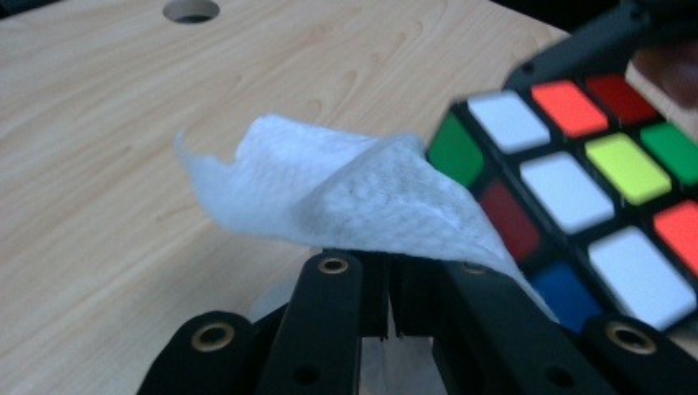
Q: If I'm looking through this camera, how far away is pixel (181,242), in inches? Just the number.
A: 7.6
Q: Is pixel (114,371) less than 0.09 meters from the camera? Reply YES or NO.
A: NO
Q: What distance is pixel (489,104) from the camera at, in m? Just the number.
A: 0.099
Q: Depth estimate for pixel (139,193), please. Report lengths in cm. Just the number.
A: 20.7
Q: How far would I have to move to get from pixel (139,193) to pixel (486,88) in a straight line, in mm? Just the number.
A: 275
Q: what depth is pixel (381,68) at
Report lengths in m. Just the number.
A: 0.305
